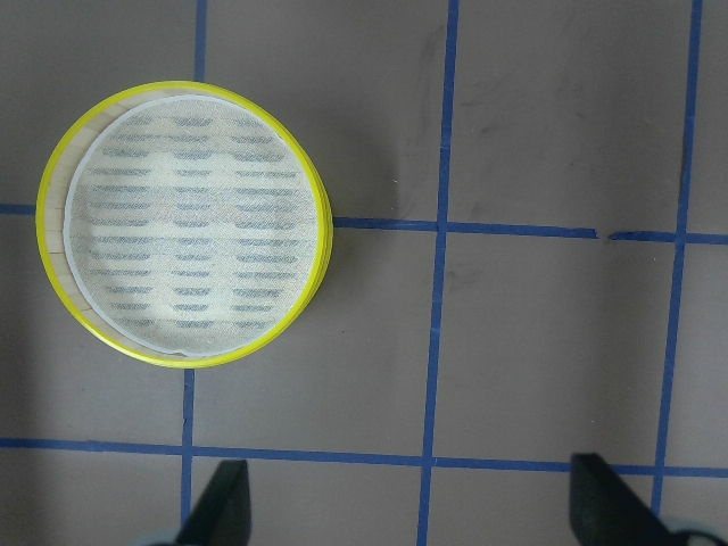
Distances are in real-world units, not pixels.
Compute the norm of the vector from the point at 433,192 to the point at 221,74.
Approximately 23.5cm

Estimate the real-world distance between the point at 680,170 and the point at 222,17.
Approximately 46.8cm

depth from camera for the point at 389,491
Approximately 53.7cm

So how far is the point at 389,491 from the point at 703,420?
Approximately 32.7cm

